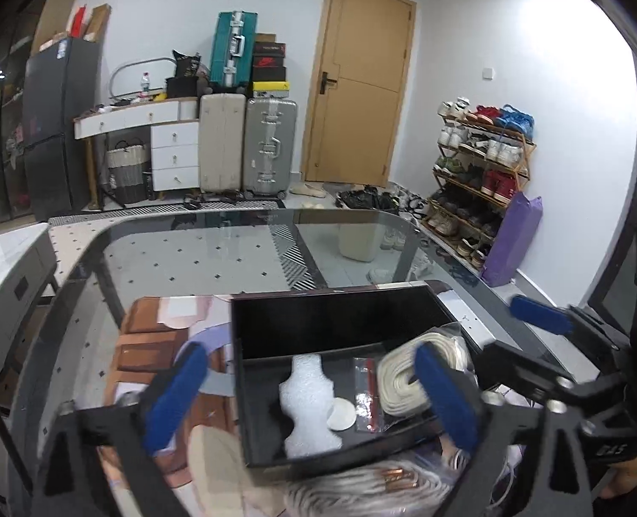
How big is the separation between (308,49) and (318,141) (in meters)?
0.887

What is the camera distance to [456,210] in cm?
154.1

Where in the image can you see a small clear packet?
(365, 390)

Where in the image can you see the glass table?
(212,251)

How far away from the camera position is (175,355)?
0.202 meters

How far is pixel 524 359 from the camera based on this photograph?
0.278 ft

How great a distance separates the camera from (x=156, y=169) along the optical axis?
147.7 cm

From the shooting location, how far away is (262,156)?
1653 millimetres

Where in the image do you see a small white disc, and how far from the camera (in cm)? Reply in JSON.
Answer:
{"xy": [340, 414], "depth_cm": 17.9}

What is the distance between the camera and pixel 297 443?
0.142m

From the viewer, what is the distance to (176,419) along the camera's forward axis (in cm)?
6.8

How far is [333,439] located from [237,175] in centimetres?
180.8

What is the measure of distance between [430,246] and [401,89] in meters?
2.367

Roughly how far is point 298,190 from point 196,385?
2.058 m

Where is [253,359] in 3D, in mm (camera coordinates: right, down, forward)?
(-56, 88, 210)

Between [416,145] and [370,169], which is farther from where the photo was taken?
[370,169]

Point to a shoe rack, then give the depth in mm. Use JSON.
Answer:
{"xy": [479, 170], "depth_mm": 1402}

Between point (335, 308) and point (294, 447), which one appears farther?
point (335, 308)

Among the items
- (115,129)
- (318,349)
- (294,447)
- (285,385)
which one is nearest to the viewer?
(294,447)

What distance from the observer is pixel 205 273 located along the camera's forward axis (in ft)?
1.197

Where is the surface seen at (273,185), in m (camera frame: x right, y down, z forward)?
(-0.315, -0.523, 1.797)

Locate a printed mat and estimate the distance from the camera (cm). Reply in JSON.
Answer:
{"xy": [153, 327], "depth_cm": 22.3}

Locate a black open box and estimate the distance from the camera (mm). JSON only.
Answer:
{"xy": [343, 322], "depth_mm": 218}
